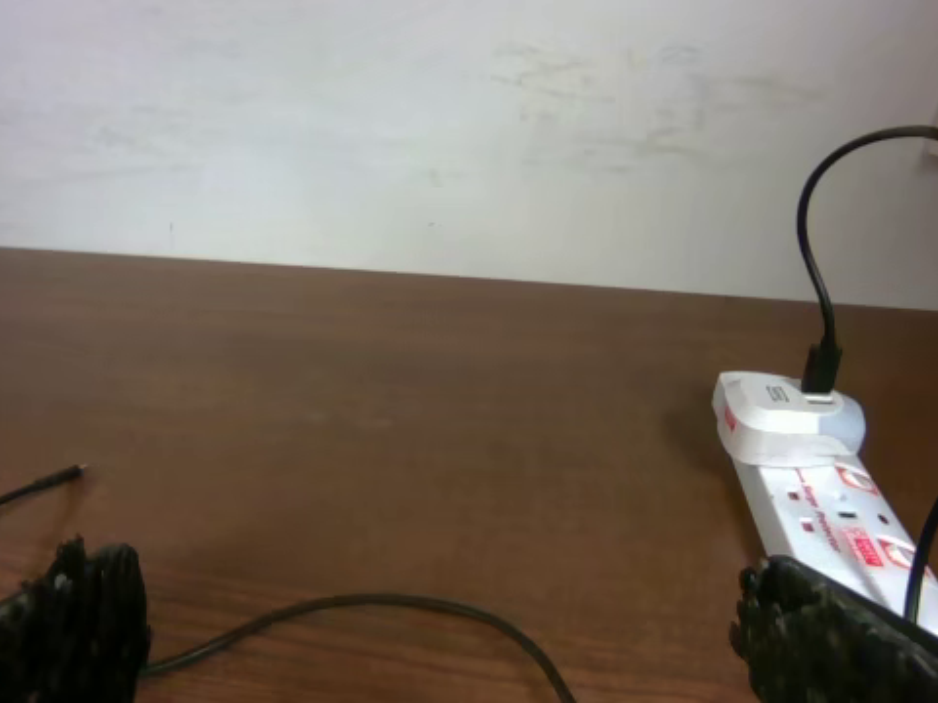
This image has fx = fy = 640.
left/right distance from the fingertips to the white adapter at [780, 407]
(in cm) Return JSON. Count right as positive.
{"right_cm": 17.5}
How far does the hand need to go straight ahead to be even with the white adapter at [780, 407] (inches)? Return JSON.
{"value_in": 8.9}
